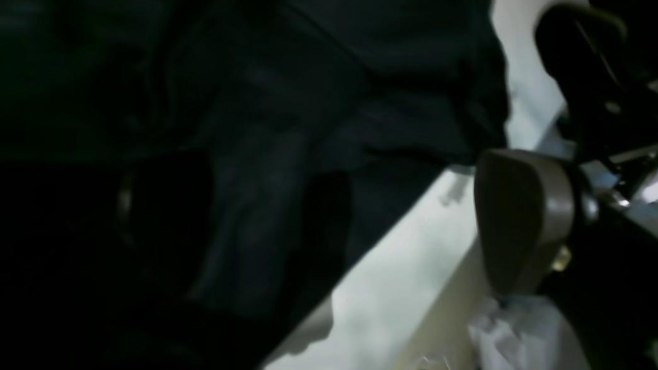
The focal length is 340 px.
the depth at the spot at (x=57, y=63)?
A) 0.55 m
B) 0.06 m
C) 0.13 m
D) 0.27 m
C) 0.13 m

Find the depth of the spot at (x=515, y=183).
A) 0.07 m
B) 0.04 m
A) 0.07 m

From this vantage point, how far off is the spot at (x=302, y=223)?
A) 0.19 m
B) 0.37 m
A) 0.19 m

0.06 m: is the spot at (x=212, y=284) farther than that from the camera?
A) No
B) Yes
B) Yes

